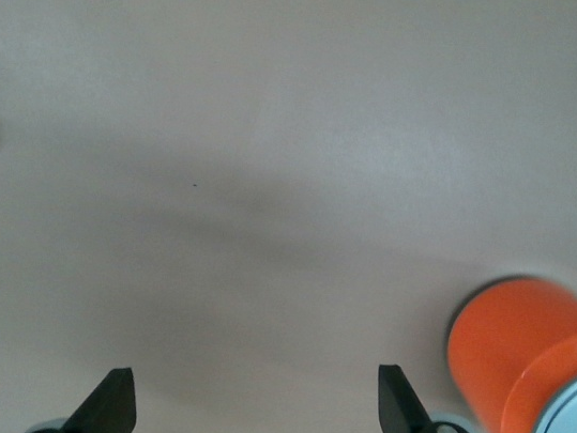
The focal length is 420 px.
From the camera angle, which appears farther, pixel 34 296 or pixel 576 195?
pixel 34 296

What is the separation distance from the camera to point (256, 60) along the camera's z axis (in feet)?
1.650

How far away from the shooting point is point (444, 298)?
0.519 metres

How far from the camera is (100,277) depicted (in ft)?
1.827

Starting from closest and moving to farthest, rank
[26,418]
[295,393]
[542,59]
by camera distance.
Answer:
[542,59]
[295,393]
[26,418]

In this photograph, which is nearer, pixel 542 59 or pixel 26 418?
pixel 542 59

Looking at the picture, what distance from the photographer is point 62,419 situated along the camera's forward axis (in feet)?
1.938

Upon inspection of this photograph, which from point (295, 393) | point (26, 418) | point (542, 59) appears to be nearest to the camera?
point (542, 59)

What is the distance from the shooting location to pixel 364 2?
0.484 metres

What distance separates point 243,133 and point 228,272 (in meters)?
0.179

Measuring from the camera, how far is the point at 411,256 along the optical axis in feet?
1.693

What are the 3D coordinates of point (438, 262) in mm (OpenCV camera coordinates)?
(186, 57, 514)

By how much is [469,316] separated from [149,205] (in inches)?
16.50

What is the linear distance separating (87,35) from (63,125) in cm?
11.7

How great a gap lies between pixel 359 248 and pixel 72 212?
0.382m

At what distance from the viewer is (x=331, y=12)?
48.8 cm

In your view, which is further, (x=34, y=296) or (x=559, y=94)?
(x=34, y=296)

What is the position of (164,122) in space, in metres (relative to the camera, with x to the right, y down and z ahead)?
(-0.157, -0.119, 0.523)

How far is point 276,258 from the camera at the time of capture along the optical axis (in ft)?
1.745

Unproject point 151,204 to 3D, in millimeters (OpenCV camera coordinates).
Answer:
(-179, -15, 538)

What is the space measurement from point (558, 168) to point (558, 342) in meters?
0.229

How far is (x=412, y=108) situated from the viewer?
1.620 feet

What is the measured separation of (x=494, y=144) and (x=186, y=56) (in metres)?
0.385
